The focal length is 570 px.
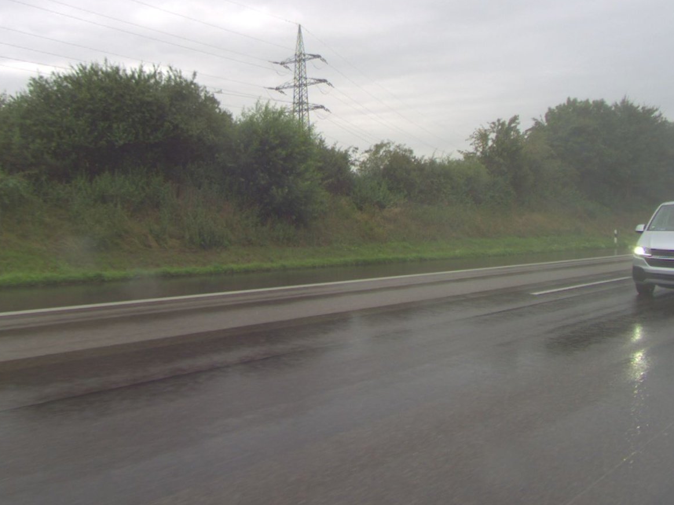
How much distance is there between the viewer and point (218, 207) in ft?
70.3

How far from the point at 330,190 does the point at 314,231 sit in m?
5.45

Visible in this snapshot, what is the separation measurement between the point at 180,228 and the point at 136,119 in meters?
4.49

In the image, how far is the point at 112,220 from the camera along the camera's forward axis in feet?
59.3

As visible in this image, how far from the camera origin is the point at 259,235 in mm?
21191

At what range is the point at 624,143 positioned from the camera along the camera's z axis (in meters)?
55.9

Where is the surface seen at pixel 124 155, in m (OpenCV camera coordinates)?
(-8.11, -3.55, 20.99)

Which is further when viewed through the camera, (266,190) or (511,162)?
(511,162)

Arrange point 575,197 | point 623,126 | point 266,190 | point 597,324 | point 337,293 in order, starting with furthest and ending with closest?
point 623,126, point 575,197, point 266,190, point 337,293, point 597,324

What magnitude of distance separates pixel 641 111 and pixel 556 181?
21403 millimetres

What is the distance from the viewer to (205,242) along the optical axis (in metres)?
19.1

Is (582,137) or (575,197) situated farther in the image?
(582,137)

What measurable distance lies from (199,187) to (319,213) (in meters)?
5.33

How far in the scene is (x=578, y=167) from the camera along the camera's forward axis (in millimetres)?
52926

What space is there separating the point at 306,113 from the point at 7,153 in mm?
12937

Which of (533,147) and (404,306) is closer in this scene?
(404,306)

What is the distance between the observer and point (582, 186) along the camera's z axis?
2292 inches

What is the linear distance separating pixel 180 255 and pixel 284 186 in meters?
6.54

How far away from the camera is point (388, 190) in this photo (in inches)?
1239

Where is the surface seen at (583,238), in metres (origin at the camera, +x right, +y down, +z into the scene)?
(15.86, -0.95, 40.28)

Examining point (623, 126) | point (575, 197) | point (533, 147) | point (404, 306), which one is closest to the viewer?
point (404, 306)

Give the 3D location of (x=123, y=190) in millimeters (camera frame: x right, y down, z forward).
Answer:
(-7566, -2122, 19511)

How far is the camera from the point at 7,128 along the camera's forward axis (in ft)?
58.5
